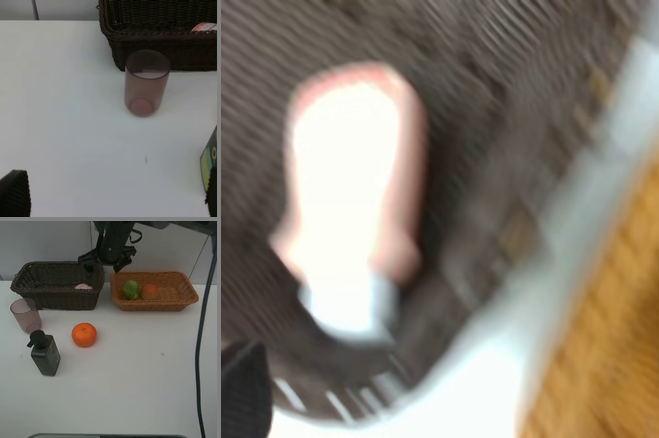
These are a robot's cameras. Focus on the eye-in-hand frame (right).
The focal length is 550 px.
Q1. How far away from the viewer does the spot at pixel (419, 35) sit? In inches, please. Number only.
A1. 11.2

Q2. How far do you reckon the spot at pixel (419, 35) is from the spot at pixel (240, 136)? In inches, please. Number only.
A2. 4.1

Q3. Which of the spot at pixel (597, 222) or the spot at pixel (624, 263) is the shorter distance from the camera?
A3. spot at pixel (624, 263)

